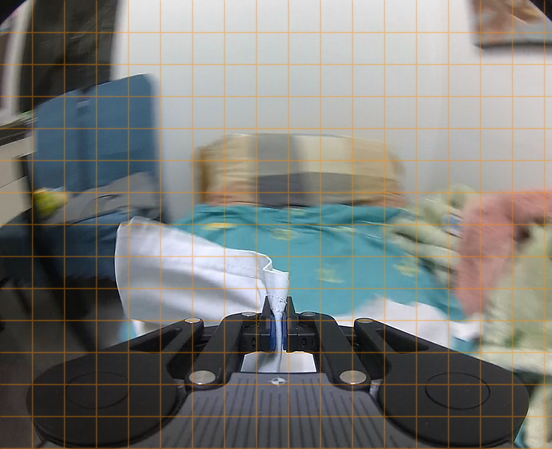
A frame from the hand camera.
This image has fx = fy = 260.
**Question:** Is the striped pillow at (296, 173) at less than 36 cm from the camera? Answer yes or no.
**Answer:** no

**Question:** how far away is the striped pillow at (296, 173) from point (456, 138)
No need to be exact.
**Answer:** I'd say 89 cm.

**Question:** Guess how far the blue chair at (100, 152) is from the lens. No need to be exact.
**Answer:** The blue chair at (100, 152) sits about 92 cm away.

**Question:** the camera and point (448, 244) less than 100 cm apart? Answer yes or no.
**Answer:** yes

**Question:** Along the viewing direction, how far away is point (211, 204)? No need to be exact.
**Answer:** I'd estimate 71 cm.

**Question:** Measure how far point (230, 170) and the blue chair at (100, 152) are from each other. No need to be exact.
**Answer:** It comes to 69 cm.

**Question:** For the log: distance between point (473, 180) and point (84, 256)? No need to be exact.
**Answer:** approx 158 cm

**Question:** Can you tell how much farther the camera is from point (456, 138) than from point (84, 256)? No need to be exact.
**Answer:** 26 cm behind.

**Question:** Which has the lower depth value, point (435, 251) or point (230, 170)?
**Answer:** Point (435, 251).

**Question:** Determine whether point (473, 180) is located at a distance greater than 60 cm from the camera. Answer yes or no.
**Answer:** yes

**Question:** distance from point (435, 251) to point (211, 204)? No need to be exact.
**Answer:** It comes to 60 cm.

